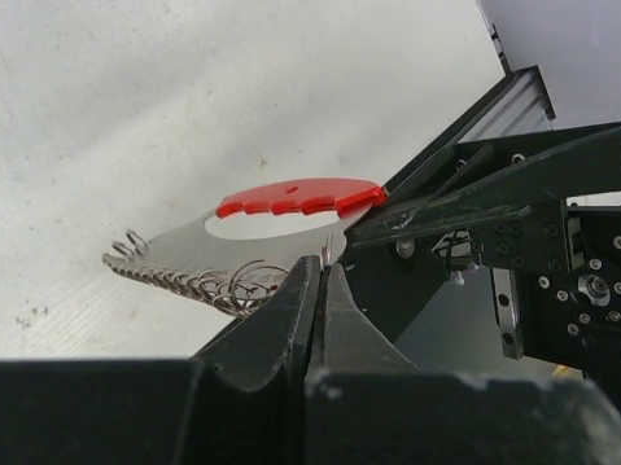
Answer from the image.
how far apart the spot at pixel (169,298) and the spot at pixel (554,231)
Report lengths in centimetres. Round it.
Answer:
36 centimetres
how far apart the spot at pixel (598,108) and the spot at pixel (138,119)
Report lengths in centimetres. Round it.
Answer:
65 centimetres
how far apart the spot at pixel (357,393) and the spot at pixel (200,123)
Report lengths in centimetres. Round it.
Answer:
47 centimetres
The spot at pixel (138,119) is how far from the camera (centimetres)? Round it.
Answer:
45 centimetres
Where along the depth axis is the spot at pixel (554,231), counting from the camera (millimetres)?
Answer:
191 millimetres
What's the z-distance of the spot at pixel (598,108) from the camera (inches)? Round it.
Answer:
29 inches
